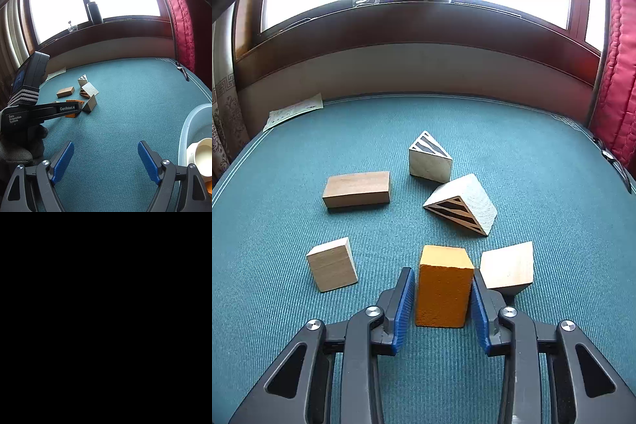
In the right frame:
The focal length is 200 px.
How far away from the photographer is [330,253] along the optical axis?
11.9 cm

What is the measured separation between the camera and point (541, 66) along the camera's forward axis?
0.34 m

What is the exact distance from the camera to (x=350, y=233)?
15.1 centimetres

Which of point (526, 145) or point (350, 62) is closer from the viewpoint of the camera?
point (526, 145)

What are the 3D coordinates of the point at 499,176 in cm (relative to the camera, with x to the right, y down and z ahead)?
(7.9, -3.8, 20.0)

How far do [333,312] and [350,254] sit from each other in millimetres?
43

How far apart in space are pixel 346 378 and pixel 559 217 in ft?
0.67

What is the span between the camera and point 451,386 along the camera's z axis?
0.08 m

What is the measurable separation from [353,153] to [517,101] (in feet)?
1.38

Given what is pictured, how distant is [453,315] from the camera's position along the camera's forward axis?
0.10 m

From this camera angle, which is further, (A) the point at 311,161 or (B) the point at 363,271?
(A) the point at 311,161

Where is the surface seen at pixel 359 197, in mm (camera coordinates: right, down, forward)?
(-55, -12, 163)

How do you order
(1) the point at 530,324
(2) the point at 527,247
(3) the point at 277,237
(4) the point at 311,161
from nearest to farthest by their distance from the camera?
(1) the point at 530,324 < (2) the point at 527,247 < (3) the point at 277,237 < (4) the point at 311,161

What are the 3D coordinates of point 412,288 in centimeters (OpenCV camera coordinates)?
(-0.7, 4.6, 11.5)

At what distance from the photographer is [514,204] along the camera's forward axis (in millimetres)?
175

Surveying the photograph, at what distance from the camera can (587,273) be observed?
0.12 m

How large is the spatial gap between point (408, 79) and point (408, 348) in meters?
0.49

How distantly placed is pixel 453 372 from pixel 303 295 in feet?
0.36

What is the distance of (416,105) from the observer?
33.0 centimetres

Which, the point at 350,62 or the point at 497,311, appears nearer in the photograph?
the point at 497,311

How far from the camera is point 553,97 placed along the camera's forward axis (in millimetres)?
392

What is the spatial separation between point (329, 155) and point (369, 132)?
69mm

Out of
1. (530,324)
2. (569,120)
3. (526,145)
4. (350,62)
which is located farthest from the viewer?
(569,120)
